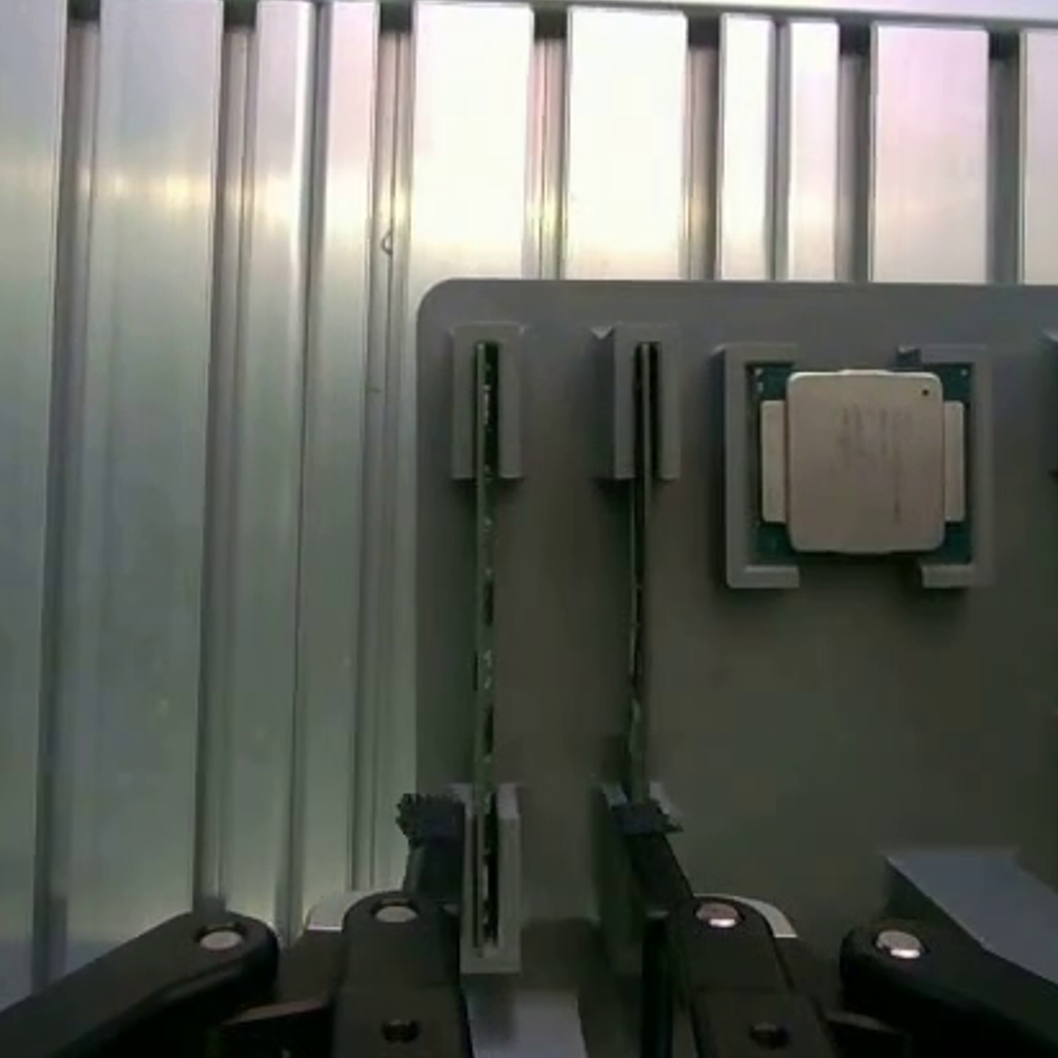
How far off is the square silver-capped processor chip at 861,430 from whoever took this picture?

Depth: 0.237 meters.

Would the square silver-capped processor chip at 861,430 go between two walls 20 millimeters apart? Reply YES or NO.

NO.

